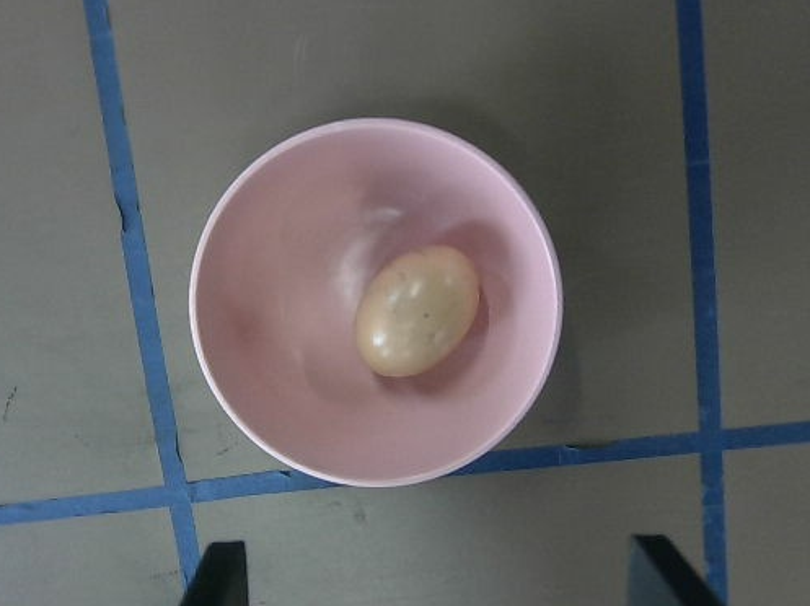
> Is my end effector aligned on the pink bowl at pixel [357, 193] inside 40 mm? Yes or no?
No
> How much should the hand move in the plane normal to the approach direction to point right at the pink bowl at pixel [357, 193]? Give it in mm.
Go 19 mm left and 84 mm up.
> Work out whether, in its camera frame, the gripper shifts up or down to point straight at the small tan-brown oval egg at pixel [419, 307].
The answer is up.
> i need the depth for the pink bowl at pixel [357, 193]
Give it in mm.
It's about 300 mm away.
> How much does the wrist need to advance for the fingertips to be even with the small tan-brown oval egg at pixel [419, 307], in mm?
131 mm ahead.
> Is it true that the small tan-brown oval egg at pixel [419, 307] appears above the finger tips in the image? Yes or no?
Yes.
